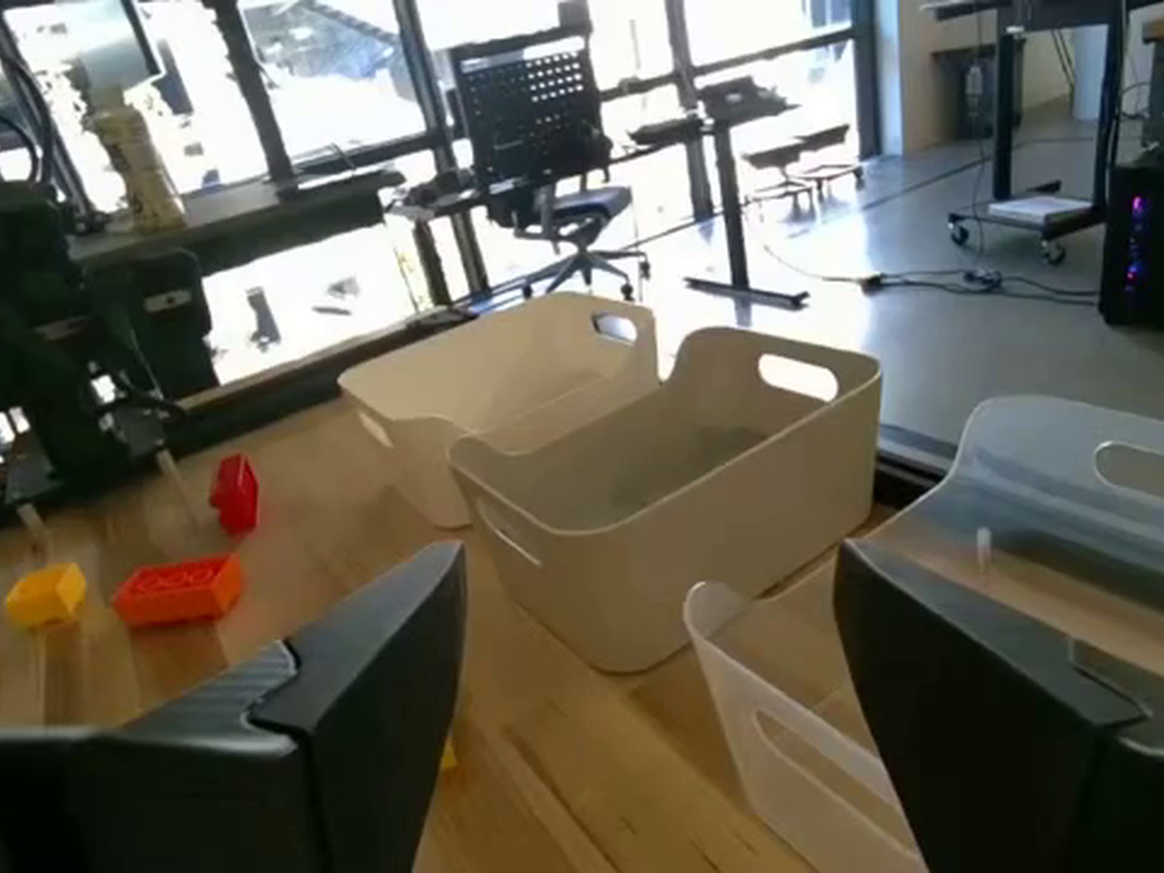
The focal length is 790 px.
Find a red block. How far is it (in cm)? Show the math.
Pixel: (234, 498)
Opposite edges: (235, 454), (235, 534)
Size in pixels = 534 - 454 = 80 px
True size ~ 5.6 cm
Distance from the camera = focal length * true size / size in pixels = 790 * 5.6 / 80 = 55.3 cm
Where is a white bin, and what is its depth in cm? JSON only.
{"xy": [546, 352], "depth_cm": 62.7}
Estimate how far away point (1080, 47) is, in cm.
396.8
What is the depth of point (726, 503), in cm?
33.1
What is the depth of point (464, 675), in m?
0.367
